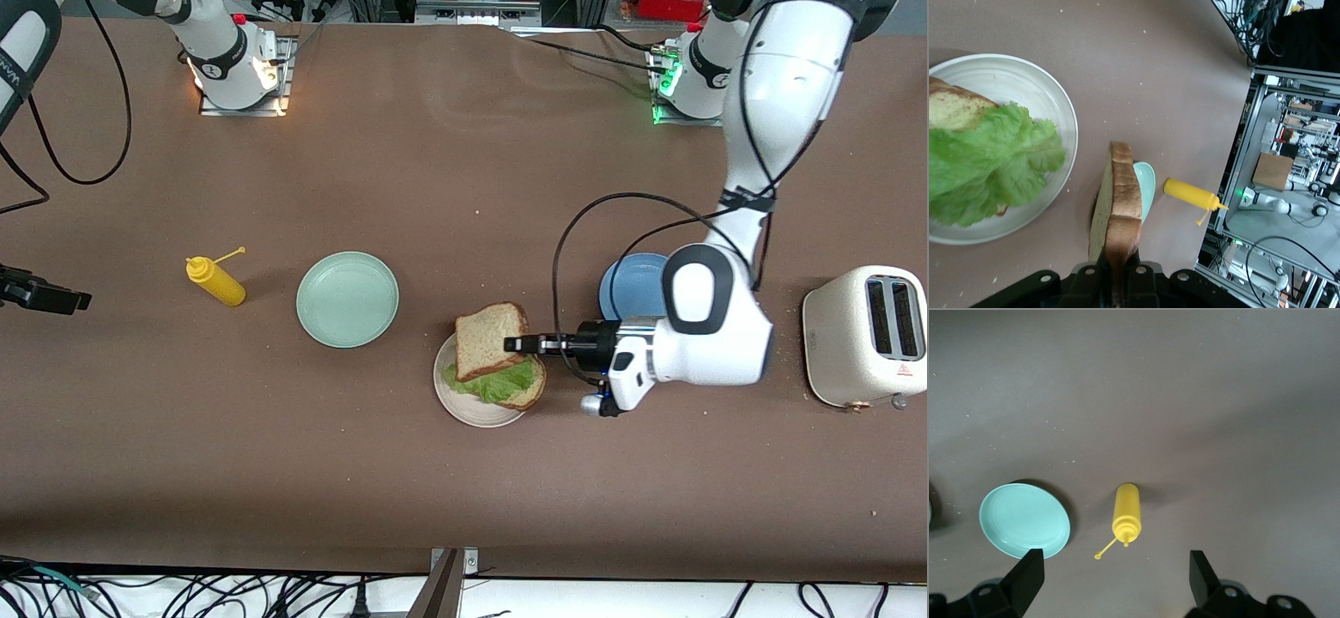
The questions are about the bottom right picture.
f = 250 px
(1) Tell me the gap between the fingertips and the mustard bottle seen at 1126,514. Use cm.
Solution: about 25.1 cm
